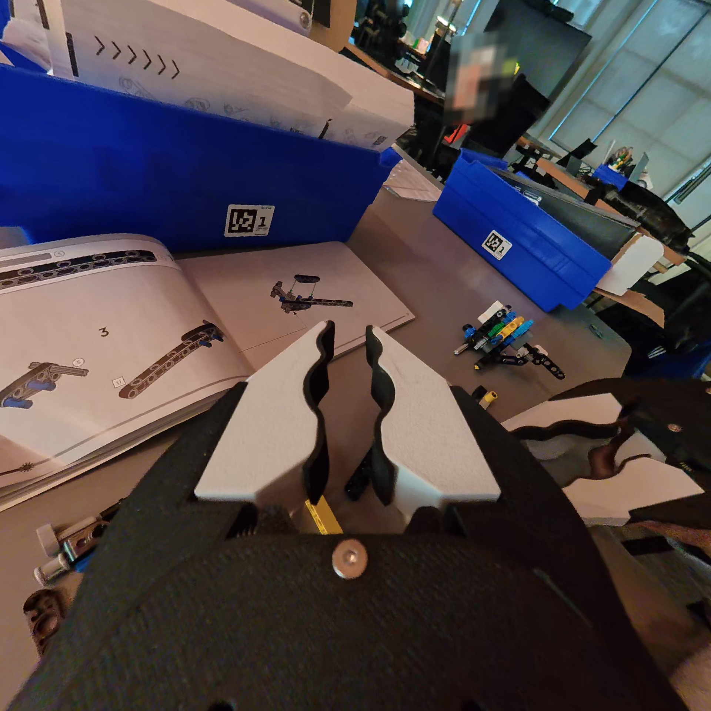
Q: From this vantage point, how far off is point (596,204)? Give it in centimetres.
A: 132.1 centimetres or so.
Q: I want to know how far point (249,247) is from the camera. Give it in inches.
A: I'd say 10.7 inches.
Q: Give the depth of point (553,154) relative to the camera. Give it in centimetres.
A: 418.1 centimetres, roughly.
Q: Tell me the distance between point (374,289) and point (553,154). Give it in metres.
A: Close to 5.487 metres.
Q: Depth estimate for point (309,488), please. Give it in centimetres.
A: Depth: 7.3 centimetres.
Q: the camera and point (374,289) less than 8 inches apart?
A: nope
